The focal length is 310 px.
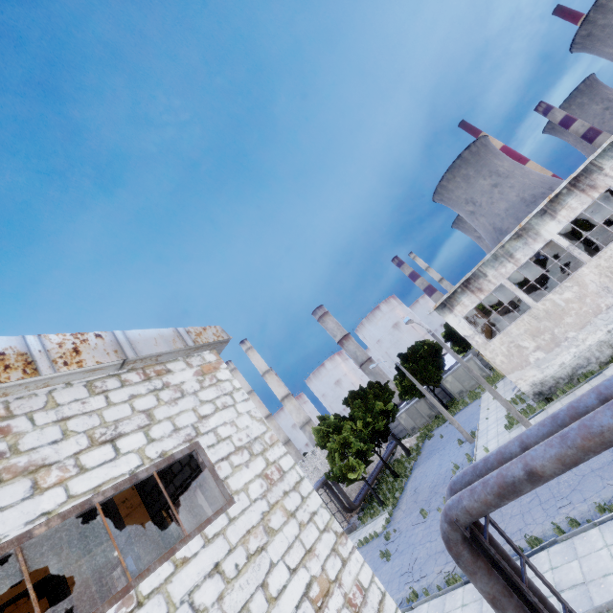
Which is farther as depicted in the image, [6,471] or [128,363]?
[128,363]

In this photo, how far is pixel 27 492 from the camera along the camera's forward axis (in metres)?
3.18

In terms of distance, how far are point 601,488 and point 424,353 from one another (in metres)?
36.0

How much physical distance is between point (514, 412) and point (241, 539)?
2029 centimetres

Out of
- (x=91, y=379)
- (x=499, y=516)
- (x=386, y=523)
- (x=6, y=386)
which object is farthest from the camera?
(x=386, y=523)

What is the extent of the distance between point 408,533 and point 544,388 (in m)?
13.8

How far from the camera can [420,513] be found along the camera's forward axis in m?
22.0

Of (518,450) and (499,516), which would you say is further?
(499,516)

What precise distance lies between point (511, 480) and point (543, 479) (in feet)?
1.78

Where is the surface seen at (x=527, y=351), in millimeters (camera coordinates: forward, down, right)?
(21984, 3263, 15836)

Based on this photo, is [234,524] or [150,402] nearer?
[234,524]

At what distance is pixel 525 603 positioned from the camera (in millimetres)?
7152

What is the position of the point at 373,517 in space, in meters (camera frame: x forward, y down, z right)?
(28.81, 19.85, 6.26)

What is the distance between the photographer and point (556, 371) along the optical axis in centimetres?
2120

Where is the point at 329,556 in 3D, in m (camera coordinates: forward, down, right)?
(4.62, 3.77, 0.34)

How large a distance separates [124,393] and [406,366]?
171 feet

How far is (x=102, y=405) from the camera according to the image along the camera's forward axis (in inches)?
168

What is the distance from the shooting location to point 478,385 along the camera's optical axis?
40.8 m

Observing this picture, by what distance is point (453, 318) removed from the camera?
24344mm

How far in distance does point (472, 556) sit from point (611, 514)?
796 centimetres

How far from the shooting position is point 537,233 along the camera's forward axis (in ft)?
69.9

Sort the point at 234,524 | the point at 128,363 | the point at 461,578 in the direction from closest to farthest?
the point at 234,524
the point at 128,363
the point at 461,578

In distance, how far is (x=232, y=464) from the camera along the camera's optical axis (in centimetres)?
478
